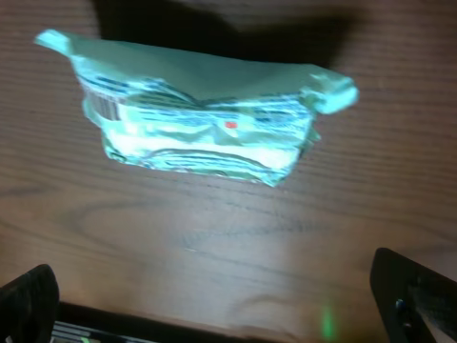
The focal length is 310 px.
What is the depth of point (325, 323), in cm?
28.2
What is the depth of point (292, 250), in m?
0.226
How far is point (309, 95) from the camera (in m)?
0.116
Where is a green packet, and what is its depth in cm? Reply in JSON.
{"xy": [200, 113], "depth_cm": 12.6}
